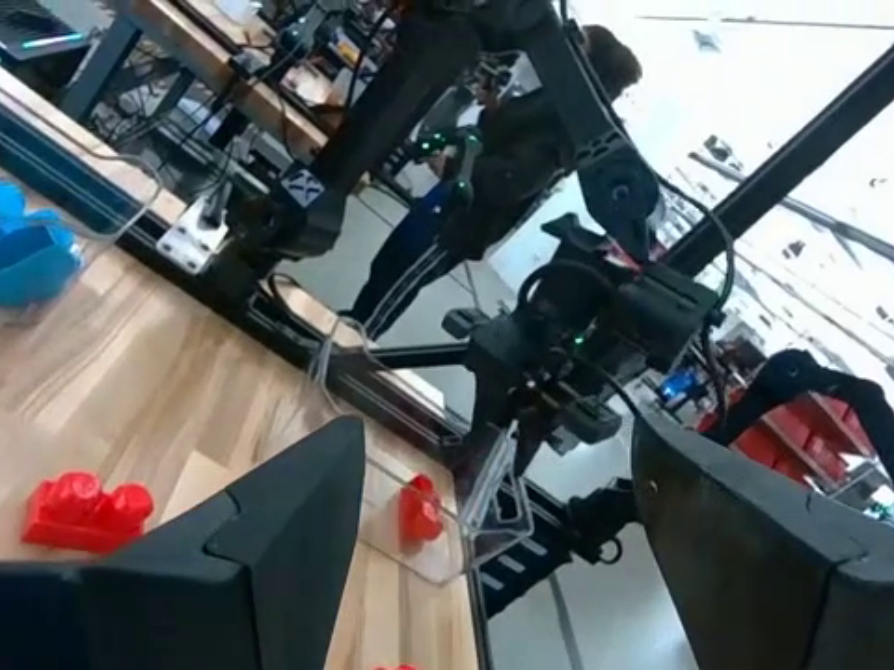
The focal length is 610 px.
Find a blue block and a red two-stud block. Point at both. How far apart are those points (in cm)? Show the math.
Blue block: pixel (21, 268), depth ≈ 44.0 cm
Red two-stud block: pixel (86, 520), depth ≈ 36.1 cm
Offset across the image ≈ 18.8 cm
Depth offset = 44.0 - 36.1 = 7.9 cm
Total distance = √(offset across the image² + depth offset²) = √(18.8² + 7.9²) = 20.4 cm
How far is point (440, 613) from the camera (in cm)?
56.8
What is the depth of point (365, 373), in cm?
76.2
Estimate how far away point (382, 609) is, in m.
0.516
